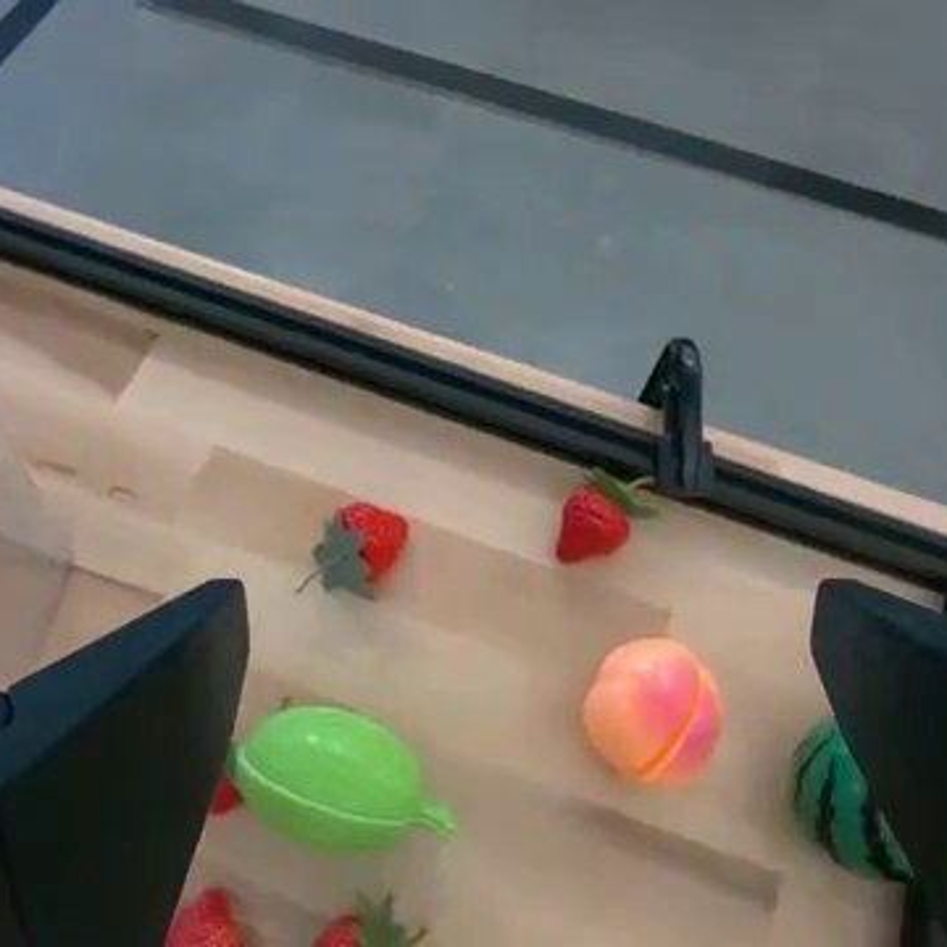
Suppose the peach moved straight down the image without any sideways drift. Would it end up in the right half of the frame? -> yes
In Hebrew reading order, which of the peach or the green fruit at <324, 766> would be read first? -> the peach
